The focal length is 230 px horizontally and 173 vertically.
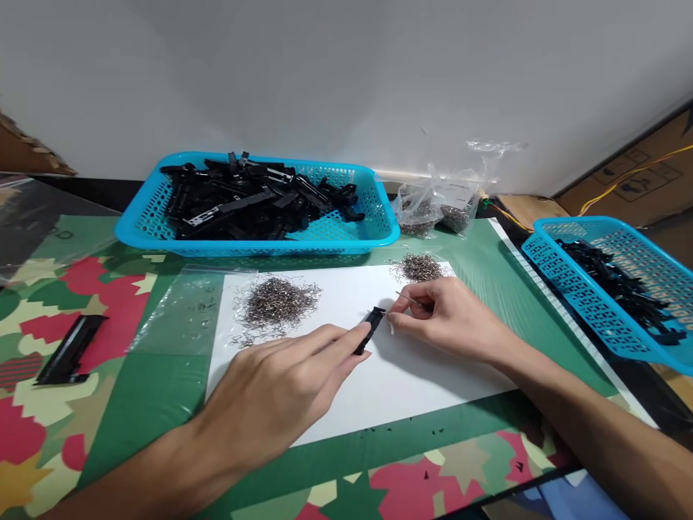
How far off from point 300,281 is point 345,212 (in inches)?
6.46

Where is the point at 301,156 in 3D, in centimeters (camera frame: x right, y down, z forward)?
(-6.5, -20.2, 34.8)

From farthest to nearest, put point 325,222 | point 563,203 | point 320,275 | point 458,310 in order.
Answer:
1. point 563,203
2. point 325,222
3. point 320,275
4. point 458,310

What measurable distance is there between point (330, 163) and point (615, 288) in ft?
1.55

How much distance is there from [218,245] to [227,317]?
10.4 cm

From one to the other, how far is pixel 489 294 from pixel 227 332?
1.070 feet

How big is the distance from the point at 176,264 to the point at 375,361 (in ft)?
0.85

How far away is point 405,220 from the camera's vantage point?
35.2cm

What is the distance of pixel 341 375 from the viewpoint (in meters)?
0.20

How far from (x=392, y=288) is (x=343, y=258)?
8.5 cm

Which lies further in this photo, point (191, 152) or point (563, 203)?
point (563, 203)

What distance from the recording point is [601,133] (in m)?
0.37

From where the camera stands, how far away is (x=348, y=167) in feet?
1.19

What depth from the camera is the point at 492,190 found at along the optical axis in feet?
1.52

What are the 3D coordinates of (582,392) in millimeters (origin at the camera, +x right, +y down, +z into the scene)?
(188, 141, 166)

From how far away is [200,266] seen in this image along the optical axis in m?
0.28

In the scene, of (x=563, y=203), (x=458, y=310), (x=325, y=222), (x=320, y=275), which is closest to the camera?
(x=458, y=310)

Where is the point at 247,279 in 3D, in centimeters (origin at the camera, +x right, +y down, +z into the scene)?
(-11.1, 2.9, 27.8)

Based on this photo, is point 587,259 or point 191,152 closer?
point 191,152

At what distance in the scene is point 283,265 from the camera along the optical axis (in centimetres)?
29.9

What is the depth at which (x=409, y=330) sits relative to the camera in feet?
0.68

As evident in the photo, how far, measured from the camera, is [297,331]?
24.9 cm

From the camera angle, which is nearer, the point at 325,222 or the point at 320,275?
the point at 320,275
